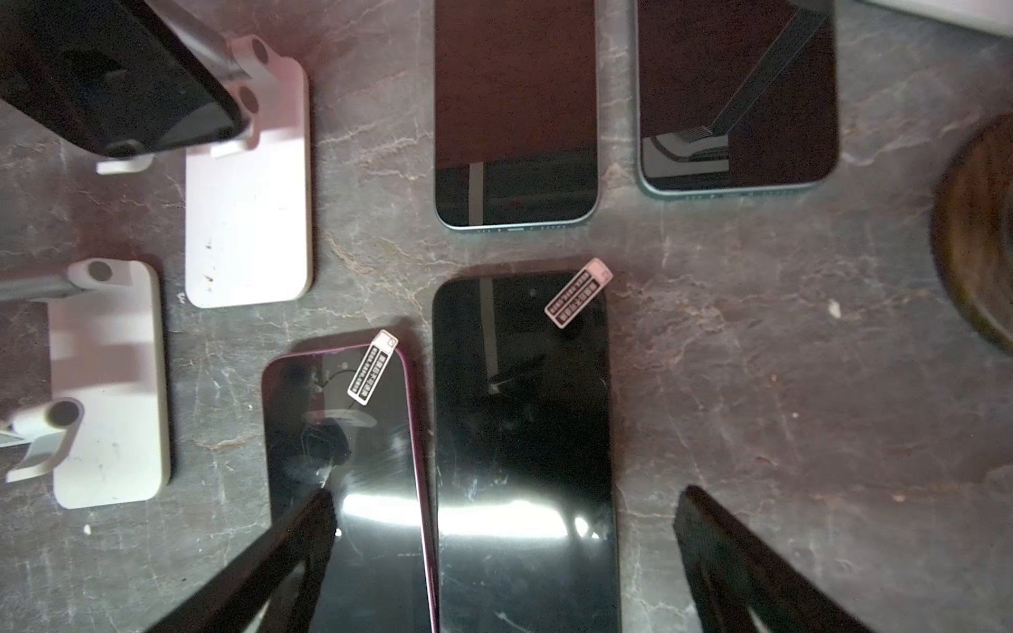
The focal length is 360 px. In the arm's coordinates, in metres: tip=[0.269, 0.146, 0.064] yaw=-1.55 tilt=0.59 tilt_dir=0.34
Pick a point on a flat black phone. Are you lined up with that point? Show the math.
Flat black phone: at (521, 438)
Spot straight below the gripper: (522, 453)
Offset right in the picture ≈ 0.000 m
Offset up in the picture ≈ 0.005 m
Picture right, in the arm's axes = (cos(yaw), sin(yaw)) = (cos(-1.55), sin(-1.55)) = (0.021, -1.000)
Picture up, in the arm's axes = (-sin(yaw), cos(yaw)) = (1.000, 0.021)
Move = offset right * picture right + offset up * picture up = 0.000 * (0.021, -1.000) + 0.005 * (1.000, 0.021) = (0.005, 0.000) m
Target = tip + move = (0.269, 0.146) + (0.005, 0.000) = (0.274, 0.146) m
Distance to move = sqrt(0.005^2 + 0.000^2) = 0.005 m
Lined up (within 0.02 m)? 0.005 < 0.02, so yes
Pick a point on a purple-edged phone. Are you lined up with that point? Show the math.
Purple-edged phone: at (351, 466)
Spot straight below the gripper: (522, 453)
Offset right in the picture ≈ -0.073 m
Offset up in the picture ≈ -0.008 m
Picture right, in the arm's axes = (cos(yaw), sin(yaw)) = (cos(-1.55), sin(-1.55)) = (0.021, -1.000)
Picture up, in the arm's axes = (-sin(yaw), cos(yaw)) = (1.000, 0.021)
Move = offset right * picture right + offset up * picture up = -0.073 * (0.021, -1.000) + (-0.008) * (1.000, 0.021) = (-0.010, 0.073) m
Target = tip + move = (0.269, 0.146) + (-0.010, 0.073) = (0.259, 0.219) m
Distance to move = sqrt((-0.010)^2 + 0.073^2) = 0.074 m
Lined up (within 0.02 m)? 0.074 >= 0.02, so no
